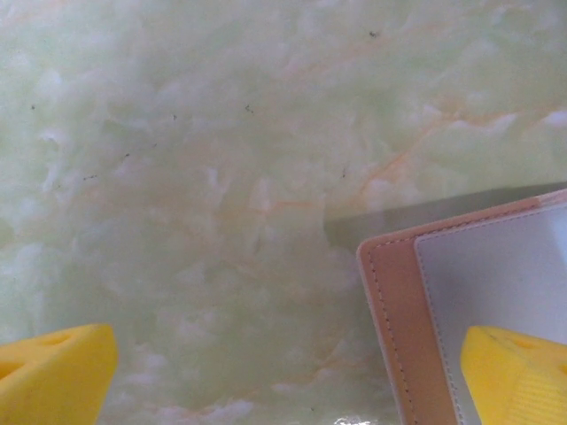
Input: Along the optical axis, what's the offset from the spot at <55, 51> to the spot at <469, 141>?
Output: Just about -2.3 centimeters.
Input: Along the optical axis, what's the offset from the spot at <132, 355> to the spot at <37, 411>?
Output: Just about -5.9 centimeters.
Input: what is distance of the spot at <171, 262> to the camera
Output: That's 12.8 centimeters.
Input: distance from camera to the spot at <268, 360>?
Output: Looks like 12.0 centimeters.
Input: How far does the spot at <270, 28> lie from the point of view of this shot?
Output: Approximately 13.2 centimeters.
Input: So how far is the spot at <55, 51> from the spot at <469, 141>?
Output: It's about 16.6 centimeters.
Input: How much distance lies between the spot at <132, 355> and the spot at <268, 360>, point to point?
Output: Just about 5.0 centimeters.
